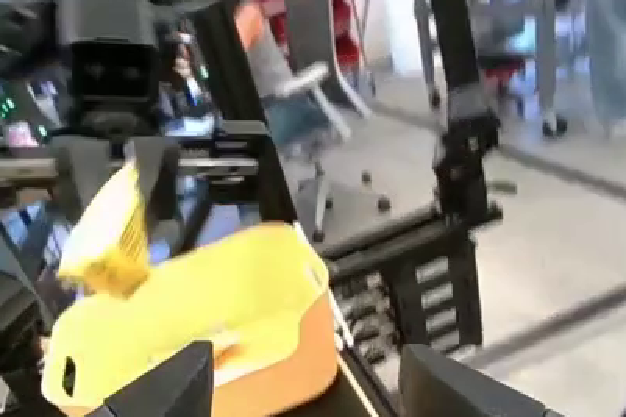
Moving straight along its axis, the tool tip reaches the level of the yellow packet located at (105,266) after 118 mm.
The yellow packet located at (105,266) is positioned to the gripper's left.
